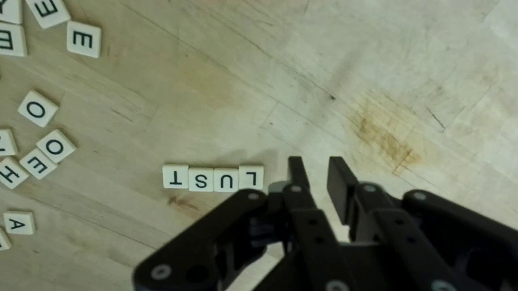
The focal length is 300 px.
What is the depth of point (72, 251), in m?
0.244
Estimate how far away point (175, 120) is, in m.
0.209
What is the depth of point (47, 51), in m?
0.189
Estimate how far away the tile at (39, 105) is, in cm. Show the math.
Real size ~ 1.9 cm
Opposite edges: (30, 120), (45, 97)
Size in the image = sqrt((45 - 30)**2 + (120 - 97)**2) = 27 px
Distance = focal length * real size / size in the image = 300 * 1.9 / 27 = 21.1 cm
